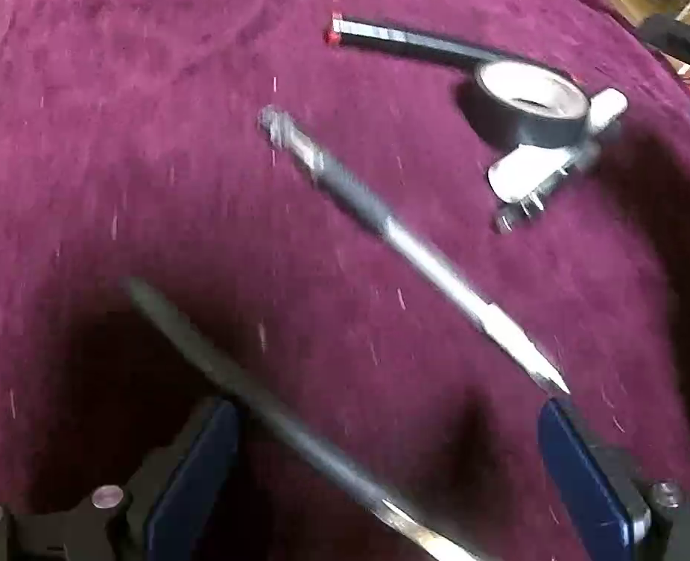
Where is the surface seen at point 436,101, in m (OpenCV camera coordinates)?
(0.043, -0.086, 0.205)

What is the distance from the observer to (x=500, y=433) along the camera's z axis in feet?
0.459

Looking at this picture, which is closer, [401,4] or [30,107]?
[30,107]

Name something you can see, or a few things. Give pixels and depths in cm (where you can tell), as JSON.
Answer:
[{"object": "black tape roll", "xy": [531, 103]}, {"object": "white paint marker", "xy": [557, 156], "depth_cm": 18.9}, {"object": "red cap", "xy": [334, 37], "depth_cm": 20.0}]

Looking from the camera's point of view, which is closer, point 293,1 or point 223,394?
point 223,394

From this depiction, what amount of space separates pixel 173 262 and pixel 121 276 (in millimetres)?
18

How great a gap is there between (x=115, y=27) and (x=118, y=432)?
0.187m

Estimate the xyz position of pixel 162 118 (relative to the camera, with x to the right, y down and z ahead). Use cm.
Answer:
(-7.4, -6.4, 16.5)

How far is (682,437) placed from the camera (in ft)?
0.502

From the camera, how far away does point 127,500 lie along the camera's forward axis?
0.072m

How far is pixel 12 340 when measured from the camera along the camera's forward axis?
116 millimetres

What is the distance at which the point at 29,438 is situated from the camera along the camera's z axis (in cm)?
10.6

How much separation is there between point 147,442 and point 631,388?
17.9 centimetres

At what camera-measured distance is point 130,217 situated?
144mm

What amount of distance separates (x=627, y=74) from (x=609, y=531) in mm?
349

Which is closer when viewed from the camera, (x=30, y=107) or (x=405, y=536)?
(x=405, y=536)

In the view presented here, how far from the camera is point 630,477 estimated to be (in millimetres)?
71

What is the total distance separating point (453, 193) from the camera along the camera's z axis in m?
0.180
